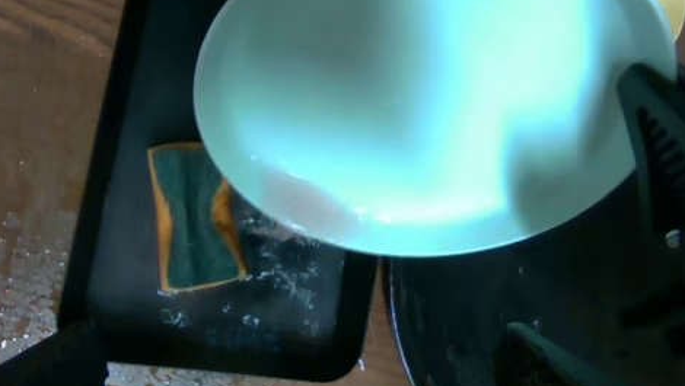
By what amount is the point at (630,213) deeper than the point at (76,287)? Round it. approx. 0.16m
Taking depth into account, what's the distance between the point at (121,163) and the point at (630,213)? Round it. approx. 0.43m
Going by depth from the camera, is the point at (143,198) the nearer one relative to the point at (248,165)? Reply YES or NO. NO
Need to know the nearer one: the point at (658,153) or the point at (121,163). the point at (658,153)
From the point at (658,153), how far is the point at (381,229)? Round it. approx. 0.12m
Say the depth of the point at (381,229). Round it. approx. 0.24m
